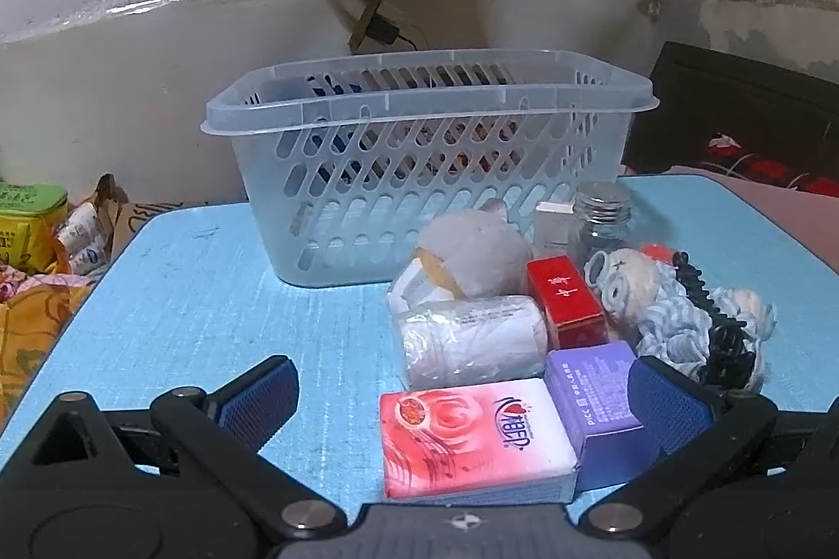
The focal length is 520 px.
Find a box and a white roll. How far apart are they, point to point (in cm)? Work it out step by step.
Box: at (574, 315), depth ~ 21.6 cm
White roll: at (478, 340), depth ~ 21.3 cm
Difference across the image ~ 4.2 cm
Depth difference = 21.6 - 21.3 = 0.3 cm
Total distance = sqrt(difference across the image**2 + depth difference**2) = sqrt(4.2**2 + 0.3**2) = 4.2 cm
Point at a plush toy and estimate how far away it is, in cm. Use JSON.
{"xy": [625, 278], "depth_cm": 22.4}
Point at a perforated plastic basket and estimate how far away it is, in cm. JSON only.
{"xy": [350, 149], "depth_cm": 27.3}
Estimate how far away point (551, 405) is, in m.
0.193
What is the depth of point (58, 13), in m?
0.733
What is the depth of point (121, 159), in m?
0.915
